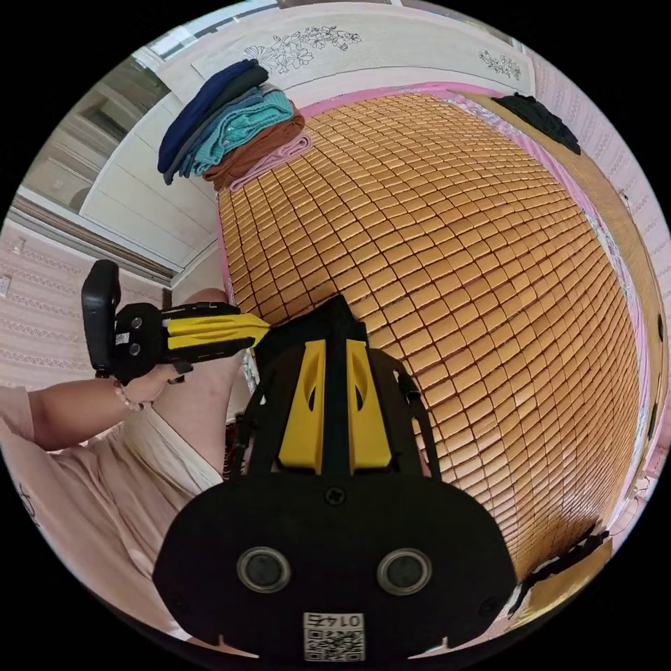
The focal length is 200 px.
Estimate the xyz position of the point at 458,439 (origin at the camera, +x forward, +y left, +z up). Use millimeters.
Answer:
(200, -151, -120)

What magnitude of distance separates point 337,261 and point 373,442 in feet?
0.807

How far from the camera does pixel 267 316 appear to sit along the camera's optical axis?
0.275 metres

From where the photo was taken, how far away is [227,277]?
0.321 m

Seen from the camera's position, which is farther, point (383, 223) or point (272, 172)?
point (272, 172)

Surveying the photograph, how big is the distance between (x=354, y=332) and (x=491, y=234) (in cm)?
26.2

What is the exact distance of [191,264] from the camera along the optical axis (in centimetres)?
110.9

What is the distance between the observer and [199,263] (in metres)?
1.113

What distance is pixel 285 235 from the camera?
0.288m

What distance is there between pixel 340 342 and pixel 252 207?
1.106 ft

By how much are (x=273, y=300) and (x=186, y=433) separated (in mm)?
249

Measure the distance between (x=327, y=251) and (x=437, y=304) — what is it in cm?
16.8

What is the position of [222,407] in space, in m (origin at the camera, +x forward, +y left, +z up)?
(0.291, 0.196, -0.110)

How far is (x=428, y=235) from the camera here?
0.238m

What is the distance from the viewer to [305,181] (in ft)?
0.986

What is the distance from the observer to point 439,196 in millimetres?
240

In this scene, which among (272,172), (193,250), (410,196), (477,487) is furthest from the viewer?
(193,250)

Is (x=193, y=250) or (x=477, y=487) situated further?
(x=193, y=250)

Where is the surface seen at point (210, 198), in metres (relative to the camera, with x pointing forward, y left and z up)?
(0.749, 0.683, 0.775)

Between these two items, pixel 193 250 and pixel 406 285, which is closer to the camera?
pixel 406 285

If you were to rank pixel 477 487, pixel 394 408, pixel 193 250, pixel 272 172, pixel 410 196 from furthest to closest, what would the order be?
pixel 193 250
pixel 272 172
pixel 410 196
pixel 477 487
pixel 394 408

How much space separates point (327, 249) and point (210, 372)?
0.273 metres

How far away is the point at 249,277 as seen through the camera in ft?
0.966
